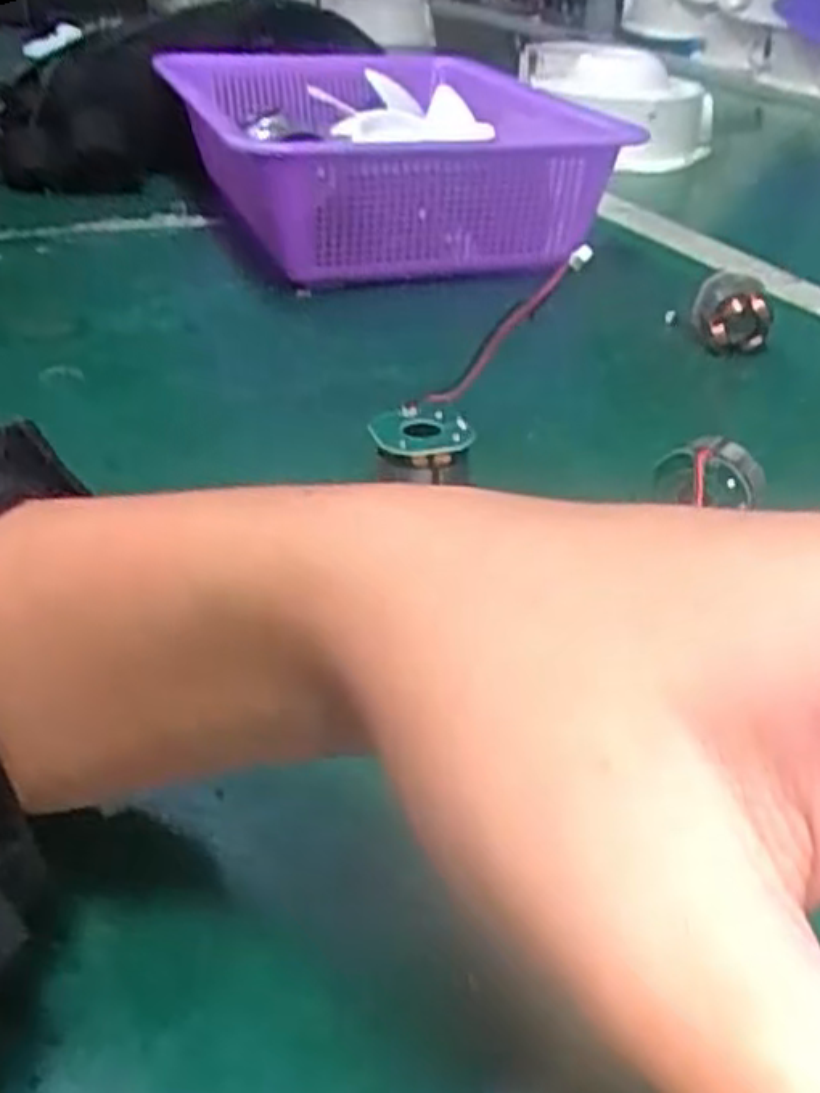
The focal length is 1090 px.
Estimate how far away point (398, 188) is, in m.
0.575
